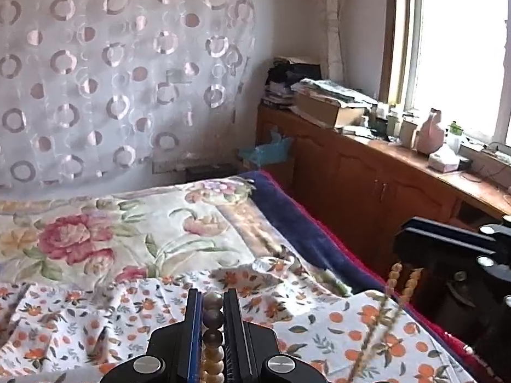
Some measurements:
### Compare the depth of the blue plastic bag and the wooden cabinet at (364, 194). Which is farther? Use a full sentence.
Measured from the camera, the farther of the blue plastic bag and the wooden cabinet at (364, 194) is the blue plastic bag.

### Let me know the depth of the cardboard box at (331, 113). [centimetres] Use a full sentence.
The cardboard box at (331, 113) is at a depth of 170.4 centimetres.

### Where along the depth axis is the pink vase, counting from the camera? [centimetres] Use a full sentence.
The z-distance from the camera to the pink vase is 133.9 centimetres.

